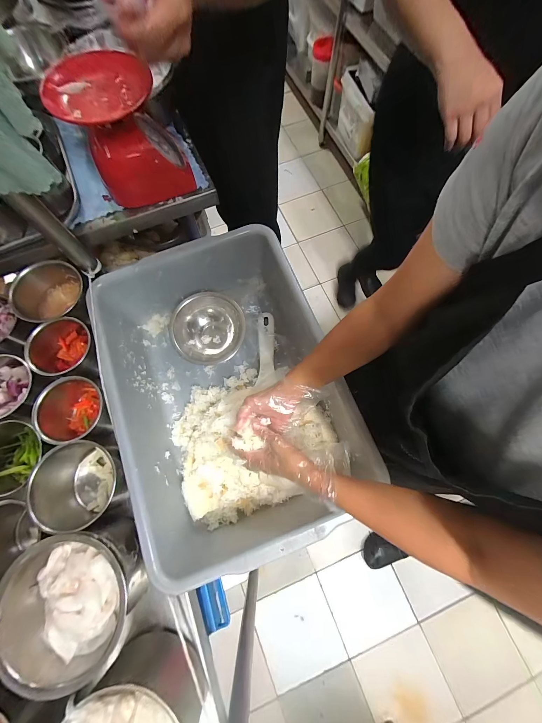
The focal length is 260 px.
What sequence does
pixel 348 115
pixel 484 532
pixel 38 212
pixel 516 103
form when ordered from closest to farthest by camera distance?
pixel 516 103
pixel 484 532
pixel 38 212
pixel 348 115

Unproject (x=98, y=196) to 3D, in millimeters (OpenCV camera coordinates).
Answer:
(-361, -344, 536)

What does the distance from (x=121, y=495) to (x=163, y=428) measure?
153 mm

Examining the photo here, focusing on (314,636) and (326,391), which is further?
(314,636)

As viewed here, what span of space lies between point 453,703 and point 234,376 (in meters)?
1.589

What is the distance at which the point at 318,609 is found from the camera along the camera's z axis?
1042mm

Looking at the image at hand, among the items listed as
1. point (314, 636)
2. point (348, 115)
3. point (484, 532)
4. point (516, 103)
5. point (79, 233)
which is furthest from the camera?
point (348, 115)

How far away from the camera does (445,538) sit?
273 millimetres

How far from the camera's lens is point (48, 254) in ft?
1.705

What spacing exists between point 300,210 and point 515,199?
5.390ft

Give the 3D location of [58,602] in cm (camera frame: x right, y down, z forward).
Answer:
(-27.7, 31.5, 33.5)

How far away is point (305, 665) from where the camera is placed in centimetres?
98.9

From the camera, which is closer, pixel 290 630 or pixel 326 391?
pixel 326 391

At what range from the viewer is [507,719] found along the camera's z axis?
3.248 ft

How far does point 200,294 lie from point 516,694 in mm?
1918

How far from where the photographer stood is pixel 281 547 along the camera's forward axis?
1.332ft

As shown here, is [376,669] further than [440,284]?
Yes

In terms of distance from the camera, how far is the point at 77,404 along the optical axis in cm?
53.6

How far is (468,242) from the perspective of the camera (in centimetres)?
21.8

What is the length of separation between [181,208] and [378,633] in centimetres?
162.2

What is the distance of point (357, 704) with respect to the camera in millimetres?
956

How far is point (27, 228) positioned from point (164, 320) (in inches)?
11.98

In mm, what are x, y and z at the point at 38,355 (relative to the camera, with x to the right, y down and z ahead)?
(-487, -14, 537)
